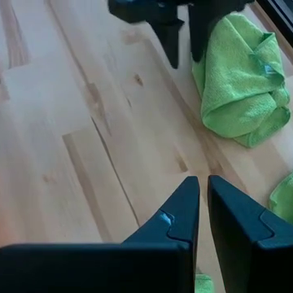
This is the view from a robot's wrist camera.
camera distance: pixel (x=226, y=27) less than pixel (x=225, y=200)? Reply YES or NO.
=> NO
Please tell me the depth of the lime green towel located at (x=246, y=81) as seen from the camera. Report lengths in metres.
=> Roughly 0.348 metres.
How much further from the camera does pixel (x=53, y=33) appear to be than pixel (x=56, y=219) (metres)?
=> My estimate is 0.104 metres.
